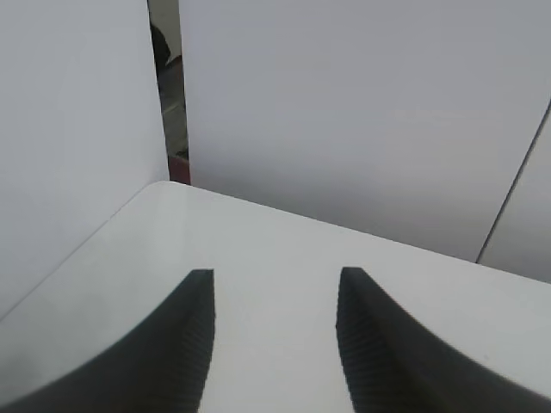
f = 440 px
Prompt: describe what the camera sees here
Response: Two dark, blurry gripper fingers are over an empty white surface with pale upright panels around it and a narrow gap between panels at the upper left.

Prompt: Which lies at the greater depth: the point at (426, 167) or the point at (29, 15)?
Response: The point at (426, 167).

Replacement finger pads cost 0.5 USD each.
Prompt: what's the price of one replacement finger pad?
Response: One replacement finger pad costs 0.5 USD.

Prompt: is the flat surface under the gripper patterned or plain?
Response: It's plain white with no obvious pattern.

